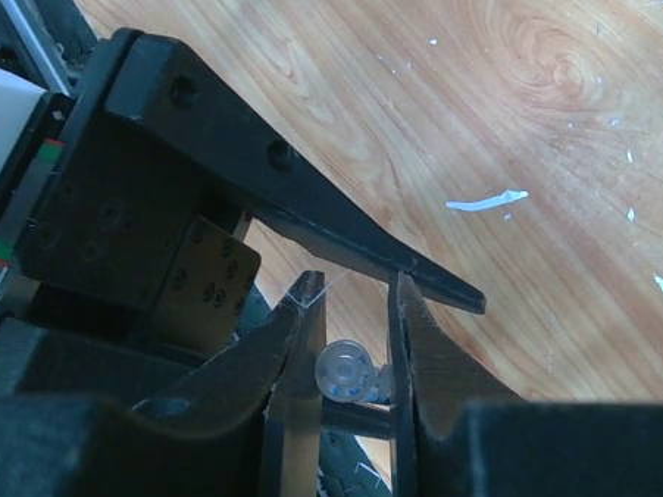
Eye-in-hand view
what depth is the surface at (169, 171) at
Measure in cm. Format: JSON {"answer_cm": 16.0}
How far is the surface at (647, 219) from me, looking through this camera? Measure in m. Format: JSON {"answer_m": 0.214}
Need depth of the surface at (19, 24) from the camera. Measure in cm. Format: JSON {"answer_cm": 42.5}
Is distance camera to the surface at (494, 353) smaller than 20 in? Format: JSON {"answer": true}
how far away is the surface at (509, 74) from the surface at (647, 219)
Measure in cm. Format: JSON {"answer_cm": 7.8}
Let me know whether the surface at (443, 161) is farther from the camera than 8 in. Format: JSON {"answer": true}
